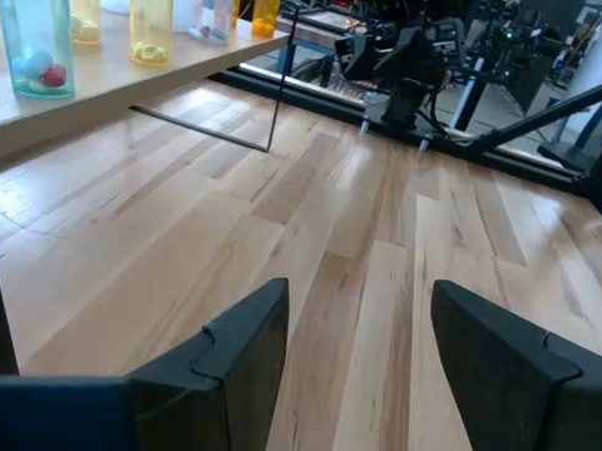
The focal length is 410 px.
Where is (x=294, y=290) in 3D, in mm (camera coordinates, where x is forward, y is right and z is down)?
(333, -5, 53)

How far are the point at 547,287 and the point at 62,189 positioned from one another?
48.8 centimetres

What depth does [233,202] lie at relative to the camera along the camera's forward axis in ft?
1.388

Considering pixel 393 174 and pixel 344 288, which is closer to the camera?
pixel 344 288

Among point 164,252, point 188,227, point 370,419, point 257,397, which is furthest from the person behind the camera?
point 188,227

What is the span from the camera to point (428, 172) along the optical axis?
0.607 metres

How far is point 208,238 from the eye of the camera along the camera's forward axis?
1.199 ft

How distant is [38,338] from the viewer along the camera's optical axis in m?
0.253

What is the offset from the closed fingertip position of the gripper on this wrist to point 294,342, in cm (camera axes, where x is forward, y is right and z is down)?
(18.0, -2.3, 6.3)

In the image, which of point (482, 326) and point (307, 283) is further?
point (307, 283)

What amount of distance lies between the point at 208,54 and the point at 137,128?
0.824 ft

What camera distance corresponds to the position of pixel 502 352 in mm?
69

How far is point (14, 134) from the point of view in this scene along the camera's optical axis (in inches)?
6.22

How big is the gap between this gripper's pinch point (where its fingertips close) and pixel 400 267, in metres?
0.292

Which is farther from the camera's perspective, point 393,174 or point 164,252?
point 393,174

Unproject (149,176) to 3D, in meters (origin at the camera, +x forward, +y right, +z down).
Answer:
(0.430, -0.154, -0.051)

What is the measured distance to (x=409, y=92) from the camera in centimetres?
67.8

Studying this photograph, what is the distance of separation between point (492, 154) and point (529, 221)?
195mm

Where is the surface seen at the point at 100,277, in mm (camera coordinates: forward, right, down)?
(303, -144, 38)

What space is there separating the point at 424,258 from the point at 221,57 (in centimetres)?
26.6

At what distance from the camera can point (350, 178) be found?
20.87 inches

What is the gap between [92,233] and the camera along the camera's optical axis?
0.338 meters

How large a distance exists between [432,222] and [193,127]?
334mm

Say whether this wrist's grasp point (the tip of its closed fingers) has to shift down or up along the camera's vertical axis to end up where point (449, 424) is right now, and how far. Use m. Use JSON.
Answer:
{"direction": "down", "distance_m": 0.111}

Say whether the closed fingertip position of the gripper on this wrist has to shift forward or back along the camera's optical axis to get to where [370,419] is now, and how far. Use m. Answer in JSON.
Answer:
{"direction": "forward", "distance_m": 0.142}

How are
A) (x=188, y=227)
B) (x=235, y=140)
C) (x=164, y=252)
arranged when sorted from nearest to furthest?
(x=164, y=252) → (x=188, y=227) → (x=235, y=140)

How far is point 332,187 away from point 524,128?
1.246 feet
